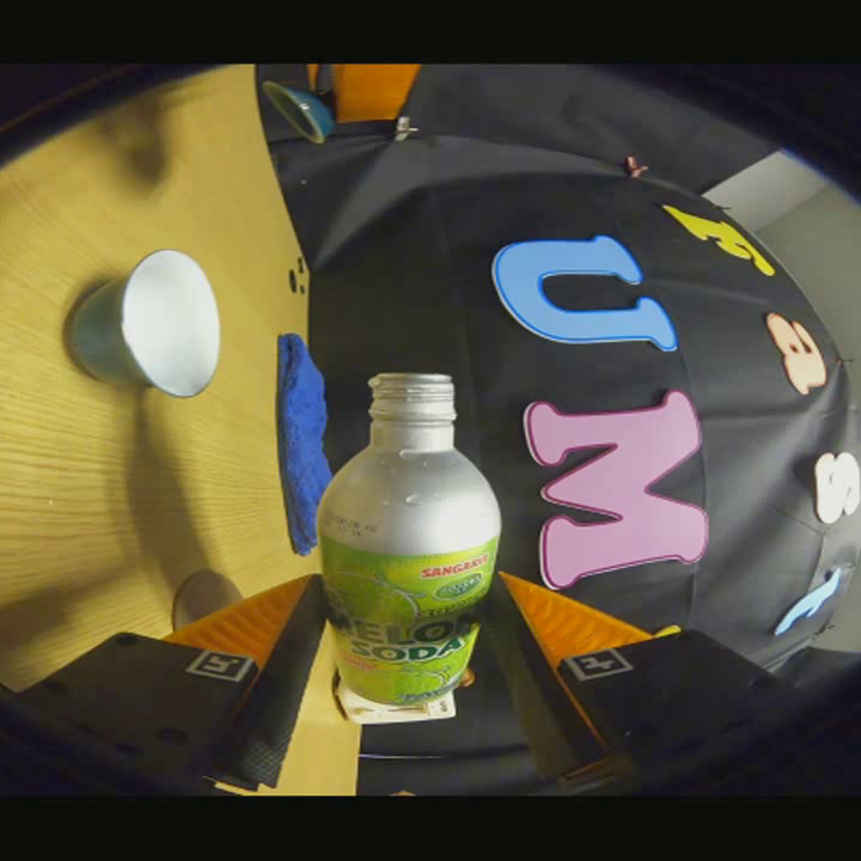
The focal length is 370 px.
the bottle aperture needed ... 58 mm
